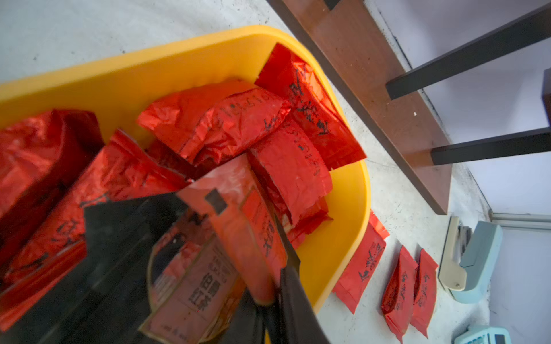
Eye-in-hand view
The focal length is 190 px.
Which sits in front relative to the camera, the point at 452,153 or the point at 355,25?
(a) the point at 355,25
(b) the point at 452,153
a
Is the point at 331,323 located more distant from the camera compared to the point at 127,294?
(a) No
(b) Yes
b
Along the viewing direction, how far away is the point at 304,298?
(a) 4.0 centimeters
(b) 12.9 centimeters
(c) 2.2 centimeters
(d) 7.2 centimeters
d
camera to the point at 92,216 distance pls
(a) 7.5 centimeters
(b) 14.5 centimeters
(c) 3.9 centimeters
a
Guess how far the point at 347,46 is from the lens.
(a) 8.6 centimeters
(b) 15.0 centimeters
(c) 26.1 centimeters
c
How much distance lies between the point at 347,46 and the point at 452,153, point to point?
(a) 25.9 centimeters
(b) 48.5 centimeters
a
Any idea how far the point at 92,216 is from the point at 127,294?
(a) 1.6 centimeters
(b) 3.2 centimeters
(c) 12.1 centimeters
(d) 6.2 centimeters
b
